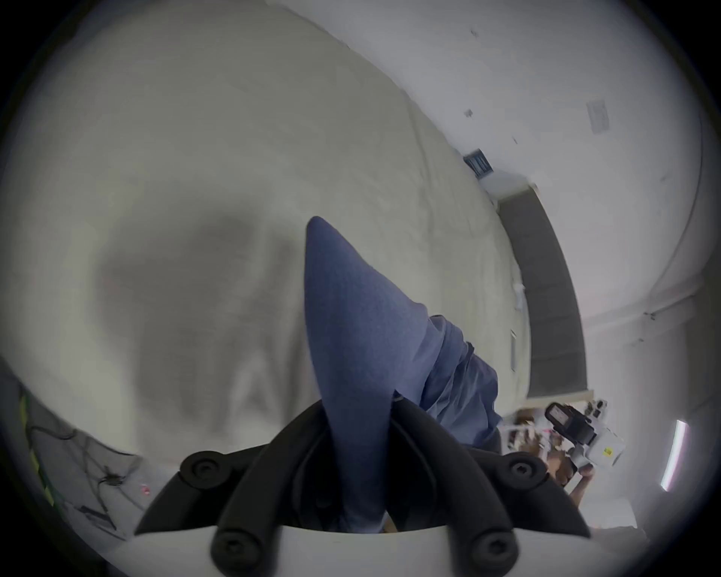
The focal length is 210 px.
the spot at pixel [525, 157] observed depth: 84 cm
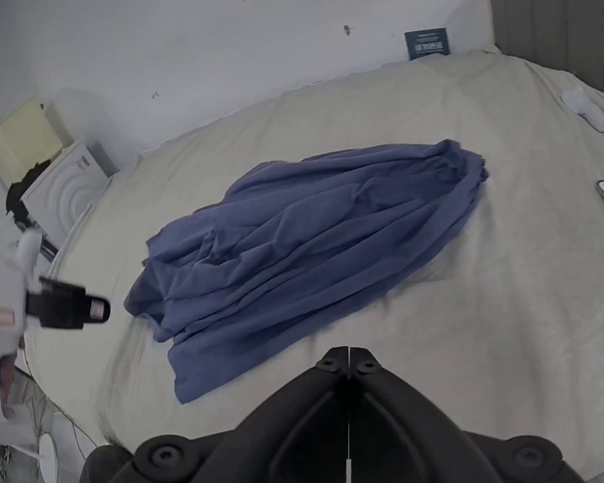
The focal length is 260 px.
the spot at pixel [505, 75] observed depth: 42 cm
